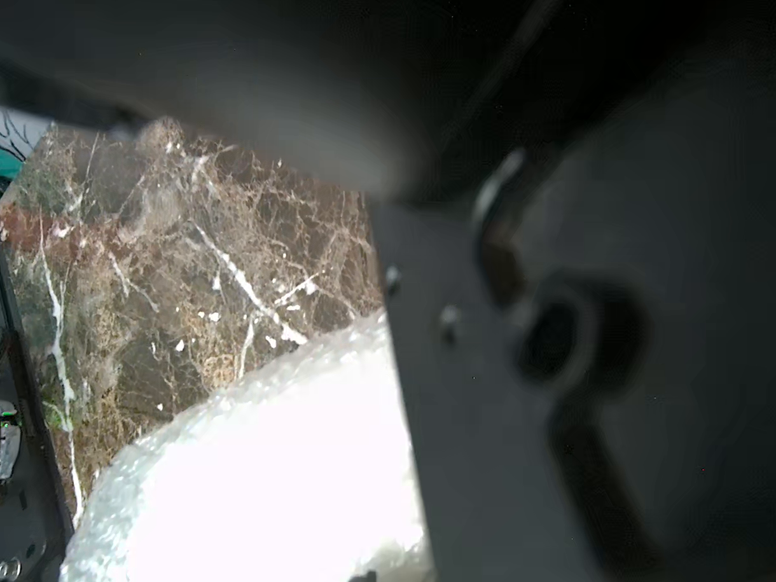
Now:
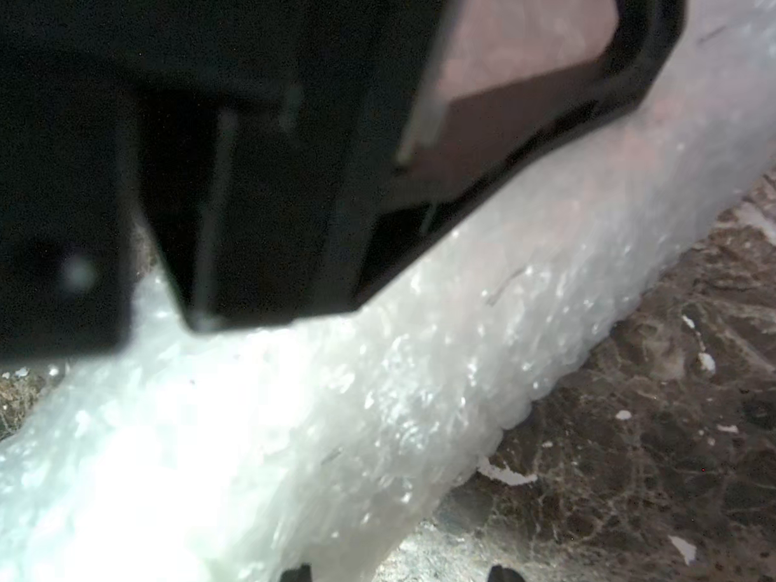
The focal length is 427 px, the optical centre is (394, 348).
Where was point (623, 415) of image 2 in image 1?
out of view
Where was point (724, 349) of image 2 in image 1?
out of view
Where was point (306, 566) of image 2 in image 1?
moved
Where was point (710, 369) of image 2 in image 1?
out of view
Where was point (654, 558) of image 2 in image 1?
out of view
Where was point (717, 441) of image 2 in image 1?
out of view
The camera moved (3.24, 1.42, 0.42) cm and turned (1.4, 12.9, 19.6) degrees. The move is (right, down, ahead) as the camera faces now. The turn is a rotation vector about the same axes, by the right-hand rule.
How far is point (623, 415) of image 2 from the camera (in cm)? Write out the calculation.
In image 1: out of view, so can't triangulate
Depth by eye ≈ 13.9 cm
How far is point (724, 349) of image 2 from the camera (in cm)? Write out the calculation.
In image 1: out of view, so can't triangulate
Depth by eye ≈ 13.3 cm
